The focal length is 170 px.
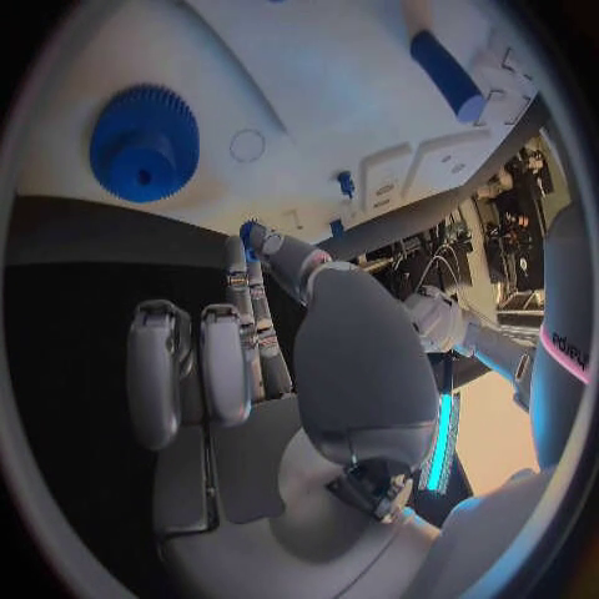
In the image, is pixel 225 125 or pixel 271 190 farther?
pixel 271 190

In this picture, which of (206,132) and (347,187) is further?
(347,187)

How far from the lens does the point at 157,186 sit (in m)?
0.063

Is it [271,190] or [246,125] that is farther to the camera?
[271,190]

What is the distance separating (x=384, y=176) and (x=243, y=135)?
14.8 cm

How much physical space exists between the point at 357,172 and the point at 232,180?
0.123 meters

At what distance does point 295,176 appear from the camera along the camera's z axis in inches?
5.28

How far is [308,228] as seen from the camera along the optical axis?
0.832 ft

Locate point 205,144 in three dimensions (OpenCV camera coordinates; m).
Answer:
(-0.054, -0.075, 0.075)

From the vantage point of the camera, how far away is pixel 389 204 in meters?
0.224

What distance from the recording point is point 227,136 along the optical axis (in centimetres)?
7.8

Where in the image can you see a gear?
[145, 141]

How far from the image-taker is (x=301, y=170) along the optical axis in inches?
5.06

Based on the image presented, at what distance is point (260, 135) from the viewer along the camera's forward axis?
8.5 centimetres

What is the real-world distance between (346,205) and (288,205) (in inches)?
3.46

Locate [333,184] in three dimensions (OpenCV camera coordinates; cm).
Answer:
(4.1, -9.9, 16.0)

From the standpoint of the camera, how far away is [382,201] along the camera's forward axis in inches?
8.15
